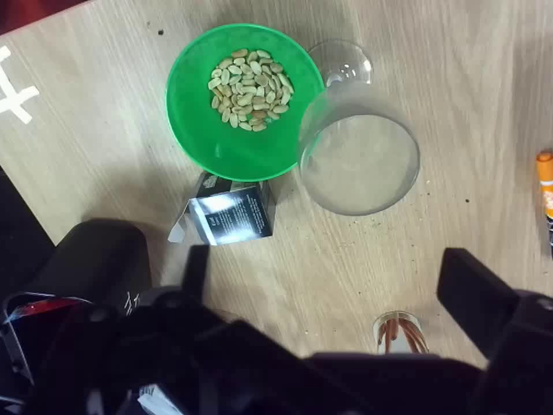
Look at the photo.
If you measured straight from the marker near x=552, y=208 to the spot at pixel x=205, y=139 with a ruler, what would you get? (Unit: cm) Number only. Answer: 41.1
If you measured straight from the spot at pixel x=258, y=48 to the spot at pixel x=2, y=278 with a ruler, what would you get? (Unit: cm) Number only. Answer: 173.0
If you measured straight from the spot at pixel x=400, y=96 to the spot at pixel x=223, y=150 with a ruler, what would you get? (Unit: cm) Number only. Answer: 20.5
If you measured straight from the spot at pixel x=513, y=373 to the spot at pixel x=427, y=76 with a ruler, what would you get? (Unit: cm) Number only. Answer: 43.0
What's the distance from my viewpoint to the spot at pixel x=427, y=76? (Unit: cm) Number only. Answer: 46.3
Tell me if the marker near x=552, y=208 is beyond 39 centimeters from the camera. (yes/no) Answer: Yes
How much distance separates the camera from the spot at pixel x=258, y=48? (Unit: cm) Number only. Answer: 45.9
